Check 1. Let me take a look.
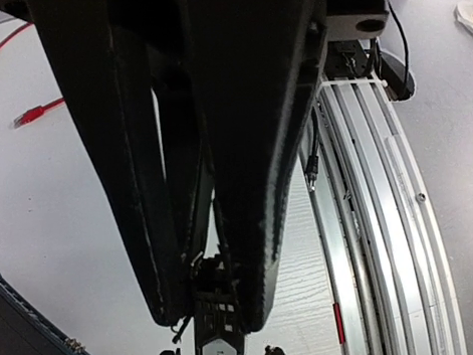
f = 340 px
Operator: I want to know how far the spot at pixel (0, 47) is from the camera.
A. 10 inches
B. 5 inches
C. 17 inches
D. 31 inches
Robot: C. 17 inches
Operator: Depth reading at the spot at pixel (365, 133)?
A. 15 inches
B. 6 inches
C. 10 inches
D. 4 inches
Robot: A. 15 inches
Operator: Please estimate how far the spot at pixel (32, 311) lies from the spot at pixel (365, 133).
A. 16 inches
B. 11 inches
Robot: A. 16 inches
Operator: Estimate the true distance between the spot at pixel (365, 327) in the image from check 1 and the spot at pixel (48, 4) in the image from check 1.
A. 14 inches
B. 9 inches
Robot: A. 14 inches
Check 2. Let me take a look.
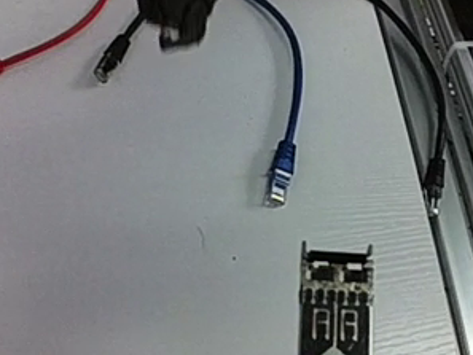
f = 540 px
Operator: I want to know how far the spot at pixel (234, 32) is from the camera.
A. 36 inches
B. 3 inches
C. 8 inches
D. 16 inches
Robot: D. 16 inches
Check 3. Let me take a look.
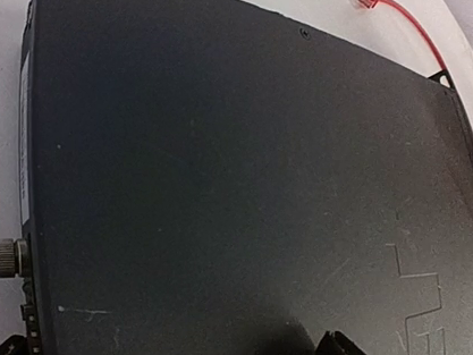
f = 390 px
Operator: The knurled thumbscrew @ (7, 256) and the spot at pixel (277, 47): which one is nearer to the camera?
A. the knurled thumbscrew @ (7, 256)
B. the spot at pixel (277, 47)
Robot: A. the knurled thumbscrew @ (7, 256)
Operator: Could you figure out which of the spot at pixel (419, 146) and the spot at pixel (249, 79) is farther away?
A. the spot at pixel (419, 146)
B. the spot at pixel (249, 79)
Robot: A. the spot at pixel (419, 146)
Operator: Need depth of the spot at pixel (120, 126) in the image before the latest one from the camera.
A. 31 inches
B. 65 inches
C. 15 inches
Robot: C. 15 inches
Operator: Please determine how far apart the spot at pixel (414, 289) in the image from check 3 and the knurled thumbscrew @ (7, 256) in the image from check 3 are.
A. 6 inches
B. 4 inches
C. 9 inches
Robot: A. 6 inches
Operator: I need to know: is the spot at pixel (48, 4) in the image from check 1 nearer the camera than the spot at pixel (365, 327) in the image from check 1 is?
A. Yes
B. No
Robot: A. Yes
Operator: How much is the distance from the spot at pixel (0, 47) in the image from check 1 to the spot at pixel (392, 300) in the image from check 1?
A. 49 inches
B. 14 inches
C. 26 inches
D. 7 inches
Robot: C. 26 inches
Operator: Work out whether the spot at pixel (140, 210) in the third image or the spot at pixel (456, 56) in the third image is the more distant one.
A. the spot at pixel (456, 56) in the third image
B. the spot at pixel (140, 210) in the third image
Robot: A. the spot at pixel (456, 56) in the third image
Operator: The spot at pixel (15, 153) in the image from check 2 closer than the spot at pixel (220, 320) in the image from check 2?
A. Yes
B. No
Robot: B. No
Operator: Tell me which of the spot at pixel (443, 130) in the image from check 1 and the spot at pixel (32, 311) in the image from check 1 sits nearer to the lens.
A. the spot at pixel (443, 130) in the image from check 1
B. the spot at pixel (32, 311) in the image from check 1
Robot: B. the spot at pixel (32, 311) in the image from check 1
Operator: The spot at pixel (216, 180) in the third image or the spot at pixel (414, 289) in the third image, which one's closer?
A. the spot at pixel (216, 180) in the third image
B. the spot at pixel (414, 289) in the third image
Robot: A. the spot at pixel (216, 180) in the third image
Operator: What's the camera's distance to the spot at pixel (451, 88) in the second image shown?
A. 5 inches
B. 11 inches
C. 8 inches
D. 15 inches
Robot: D. 15 inches
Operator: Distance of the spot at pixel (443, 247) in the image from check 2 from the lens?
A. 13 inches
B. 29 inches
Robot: A. 13 inches
